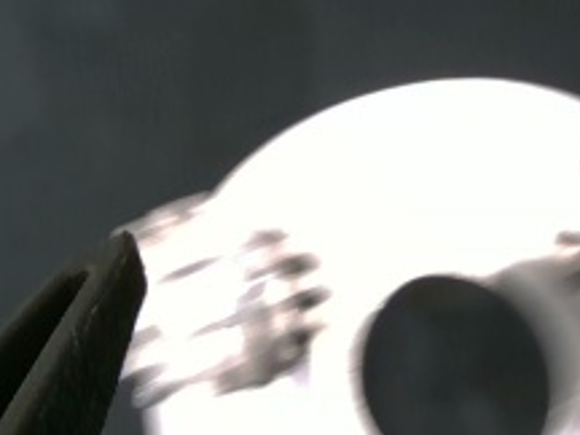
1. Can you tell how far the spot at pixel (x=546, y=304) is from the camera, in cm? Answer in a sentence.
The distance between the lens and the spot at pixel (x=546, y=304) is 19.1 centimeters.
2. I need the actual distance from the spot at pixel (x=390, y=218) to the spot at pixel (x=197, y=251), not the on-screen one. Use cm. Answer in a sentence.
In the real scene, the spot at pixel (x=390, y=218) and the spot at pixel (x=197, y=251) are separated by 4.7 centimeters, point to point.
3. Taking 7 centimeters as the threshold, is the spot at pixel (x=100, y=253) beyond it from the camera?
Yep
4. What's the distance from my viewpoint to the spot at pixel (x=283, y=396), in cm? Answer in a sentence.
The spot at pixel (x=283, y=396) lies at roughly 20.1 centimeters from the camera.
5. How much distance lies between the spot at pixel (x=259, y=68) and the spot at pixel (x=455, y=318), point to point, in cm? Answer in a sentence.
The direct distance between the spot at pixel (x=259, y=68) and the spot at pixel (x=455, y=318) works out to 7.6 centimeters.
